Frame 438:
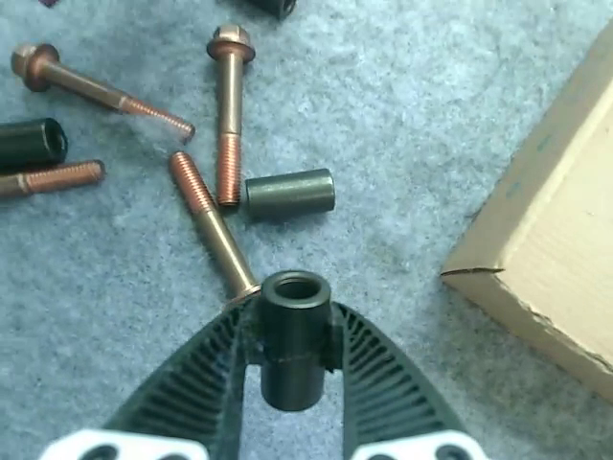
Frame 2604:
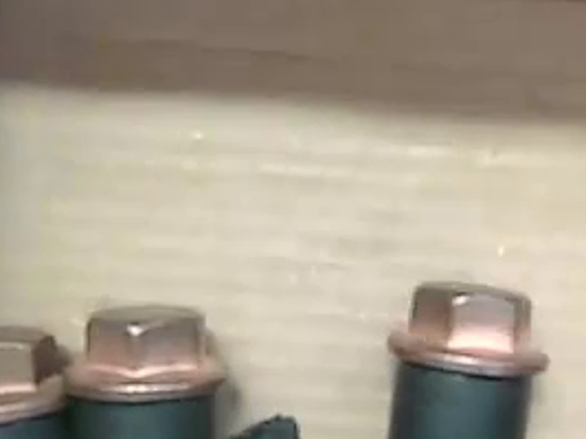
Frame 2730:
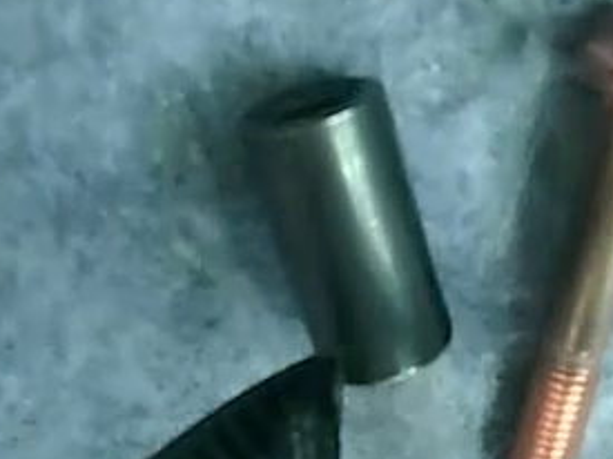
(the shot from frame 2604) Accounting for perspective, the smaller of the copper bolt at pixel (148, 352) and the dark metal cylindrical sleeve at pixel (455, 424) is the copper bolt.
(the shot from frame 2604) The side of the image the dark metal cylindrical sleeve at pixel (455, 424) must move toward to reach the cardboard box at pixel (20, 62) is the left.
